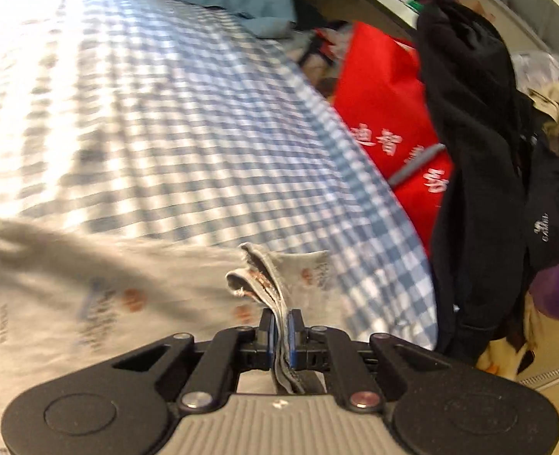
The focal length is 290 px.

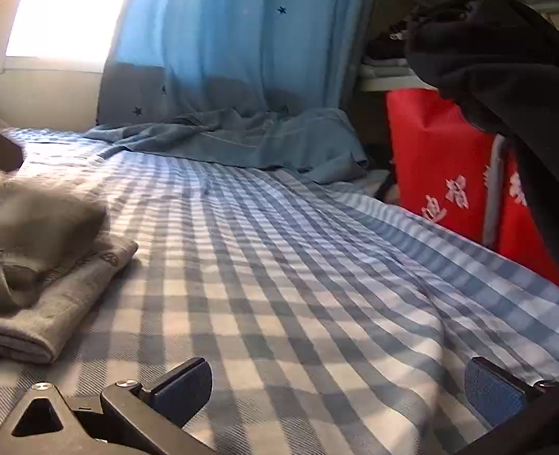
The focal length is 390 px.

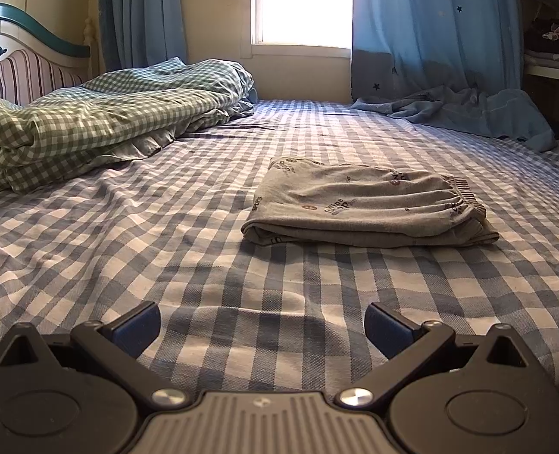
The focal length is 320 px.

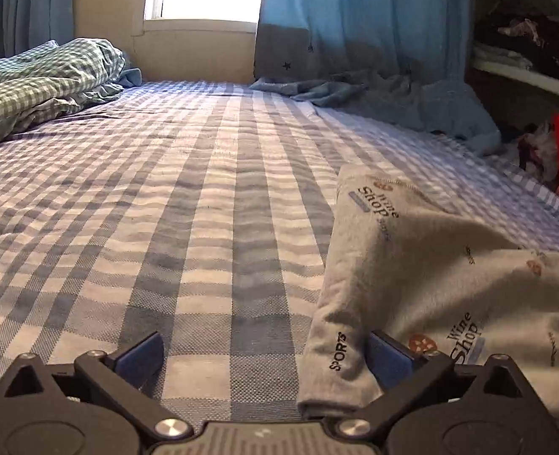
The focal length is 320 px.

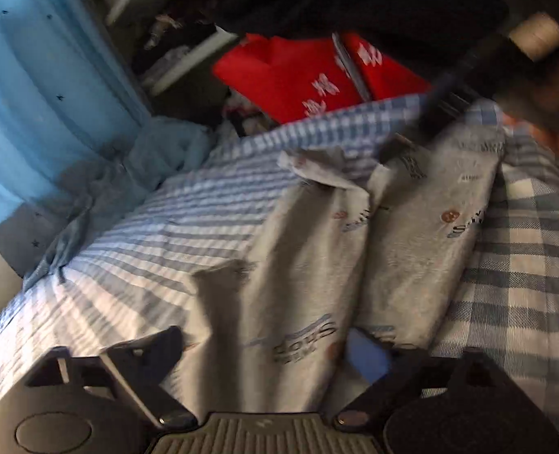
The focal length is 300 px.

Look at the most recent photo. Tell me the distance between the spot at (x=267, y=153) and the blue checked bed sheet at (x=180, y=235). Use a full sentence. A straight line from the spot at (x=267, y=153) to the blue checked bed sheet at (x=180, y=235) would be 282 millimetres long.
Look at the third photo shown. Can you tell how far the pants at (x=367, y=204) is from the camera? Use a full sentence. In camera coordinates, the pants at (x=367, y=204) have a depth of 359 millimetres.
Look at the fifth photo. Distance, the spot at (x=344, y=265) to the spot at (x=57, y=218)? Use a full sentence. The estimated distance from the spot at (x=57, y=218) to the spot at (x=344, y=265) is 1289 millimetres.
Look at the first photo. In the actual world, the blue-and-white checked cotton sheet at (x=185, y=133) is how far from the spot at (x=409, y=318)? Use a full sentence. The direct distance between the blue-and-white checked cotton sheet at (x=185, y=133) and the spot at (x=409, y=318) works out to 421 millimetres.
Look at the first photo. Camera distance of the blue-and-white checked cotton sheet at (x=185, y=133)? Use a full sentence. Looking through the camera, the blue-and-white checked cotton sheet at (x=185, y=133) is about 316 millimetres away.
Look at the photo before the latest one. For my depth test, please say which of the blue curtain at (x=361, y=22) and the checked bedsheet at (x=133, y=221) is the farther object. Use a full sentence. Depth comparison of the blue curtain at (x=361, y=22) and the checked bedsheet at (x=133, y=221): the farther is the blue curtain.
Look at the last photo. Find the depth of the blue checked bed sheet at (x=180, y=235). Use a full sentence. From the lens, the blue checked bed sheet at (x=180, y=235) is about 458 millimetres away.
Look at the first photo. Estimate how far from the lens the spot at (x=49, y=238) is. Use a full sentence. The spot at (x=49, y=238) sits 148 millimetres from the camera.
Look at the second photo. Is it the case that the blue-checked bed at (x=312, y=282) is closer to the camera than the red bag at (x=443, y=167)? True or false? true
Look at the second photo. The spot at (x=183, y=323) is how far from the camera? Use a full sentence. The scene depth at the spot at (x=183, y=323) is 221 millimetres.
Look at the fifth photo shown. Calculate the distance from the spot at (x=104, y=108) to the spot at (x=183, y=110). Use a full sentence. distance from the spot at (x=104, y=108) to the spot at (x=183, y=110) is roughly 394 millimetres
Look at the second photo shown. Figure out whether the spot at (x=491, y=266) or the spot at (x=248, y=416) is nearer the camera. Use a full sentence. Of the spot at (x=491, y=266) and the spot at (x=248, y=416), the one nearer the lens is the spot at (x=248, y=416).
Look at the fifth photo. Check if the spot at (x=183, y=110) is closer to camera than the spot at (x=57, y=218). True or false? false
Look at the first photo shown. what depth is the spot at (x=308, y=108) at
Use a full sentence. The camera's distance to the spot at (x=308, y=108) comes out to 558 millimetres.
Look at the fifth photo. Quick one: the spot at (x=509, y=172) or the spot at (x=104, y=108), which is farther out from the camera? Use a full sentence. Measured from the camera, the farther of the spot at (x=104, y=108) and the spot at (x=509, y=172) is the spot at (x=104, y=108).
